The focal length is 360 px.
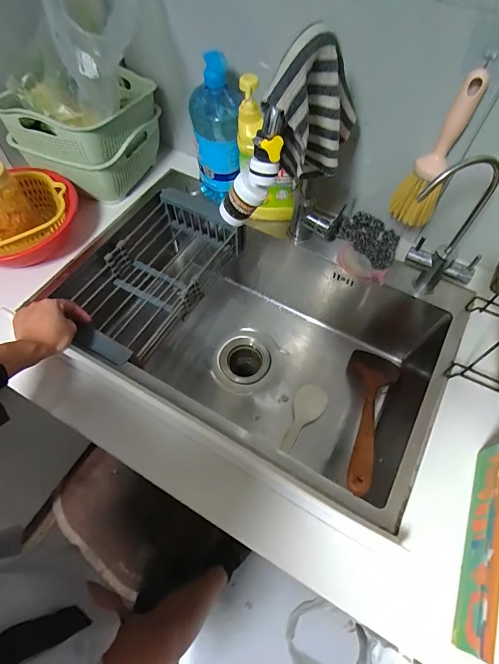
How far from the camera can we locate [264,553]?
44.7cm

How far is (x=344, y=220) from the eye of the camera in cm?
68.6

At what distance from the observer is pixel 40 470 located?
1034 millimetres

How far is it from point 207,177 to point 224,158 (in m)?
0.06

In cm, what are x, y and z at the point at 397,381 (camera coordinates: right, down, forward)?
(29.7, 10.0, 72.8)

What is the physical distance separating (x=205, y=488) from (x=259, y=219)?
48.8cm

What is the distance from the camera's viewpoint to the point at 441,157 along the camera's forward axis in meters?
0.53

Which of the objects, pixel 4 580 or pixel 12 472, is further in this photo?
pixel 12 472

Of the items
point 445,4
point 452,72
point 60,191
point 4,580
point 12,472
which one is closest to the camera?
point 4,580

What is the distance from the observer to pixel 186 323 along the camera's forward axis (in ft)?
3.05

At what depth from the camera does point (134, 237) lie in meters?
0.73

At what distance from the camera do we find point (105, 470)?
117.8 centimetres

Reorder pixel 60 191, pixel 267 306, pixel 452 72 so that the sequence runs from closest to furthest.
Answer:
pixel 452 72, pixel 60 191, pixel 267 306

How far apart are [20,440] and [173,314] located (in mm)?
661

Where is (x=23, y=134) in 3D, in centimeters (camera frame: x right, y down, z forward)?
(-39.0, -34.1, 62.3)

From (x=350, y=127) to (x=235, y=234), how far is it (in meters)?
0.28

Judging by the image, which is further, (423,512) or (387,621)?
(423,512)

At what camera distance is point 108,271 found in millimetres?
707

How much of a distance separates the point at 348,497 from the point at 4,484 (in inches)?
39.03

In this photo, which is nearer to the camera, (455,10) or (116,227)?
(455,10)

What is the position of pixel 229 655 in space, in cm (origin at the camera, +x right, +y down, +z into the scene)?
(-5.5, 87.8, 98.2)

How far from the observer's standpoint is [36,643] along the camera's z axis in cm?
36.3

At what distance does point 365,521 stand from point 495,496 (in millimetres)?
153
